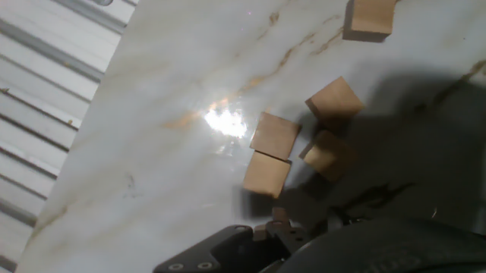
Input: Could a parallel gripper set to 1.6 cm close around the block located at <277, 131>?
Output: nope
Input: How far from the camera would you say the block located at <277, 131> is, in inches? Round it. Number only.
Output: 10
